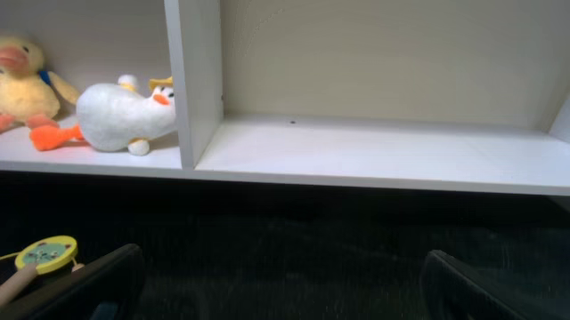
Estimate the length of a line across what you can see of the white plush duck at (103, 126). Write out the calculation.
Physical span ≈ 7.2 cm
Opposite edges: (102, 150), (105, 84)
Span in pixels = √((105 − 102)² + (150 − 84)²) = 66 px
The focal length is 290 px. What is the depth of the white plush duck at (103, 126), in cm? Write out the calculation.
Depth = focal length × physical span ÷ span in pixels = 290 × 7.2 ÷ 66 = 31.6 cm
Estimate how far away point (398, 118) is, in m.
0.474
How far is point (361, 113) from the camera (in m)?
0.472
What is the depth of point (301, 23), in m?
0.413
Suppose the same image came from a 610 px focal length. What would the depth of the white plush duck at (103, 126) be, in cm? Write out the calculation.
Depth = focal length × physical span ÷ span in pixels = 610 × 7.2 ÷ 66 = 66.5 cm
